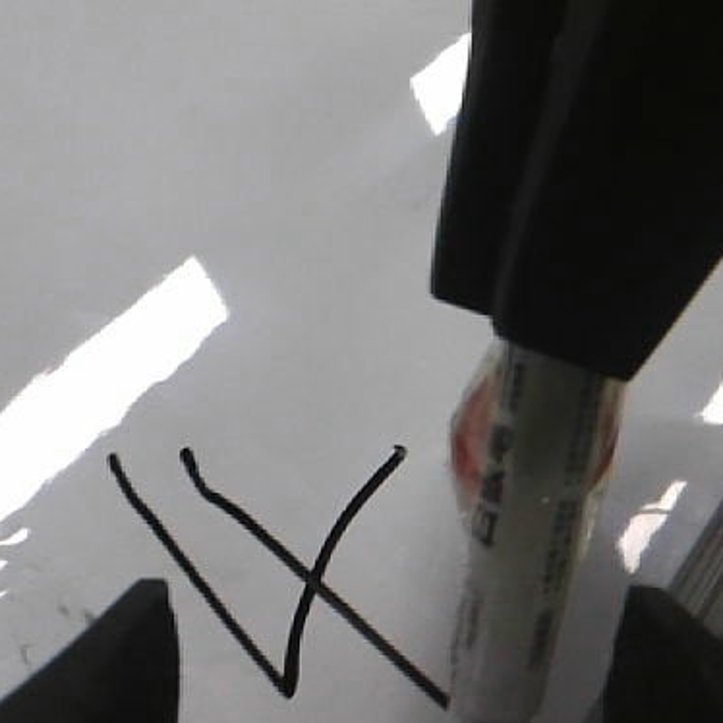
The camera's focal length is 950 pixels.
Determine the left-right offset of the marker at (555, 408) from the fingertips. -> 2.3 cm to the right
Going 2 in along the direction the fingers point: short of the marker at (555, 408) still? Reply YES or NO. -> NO
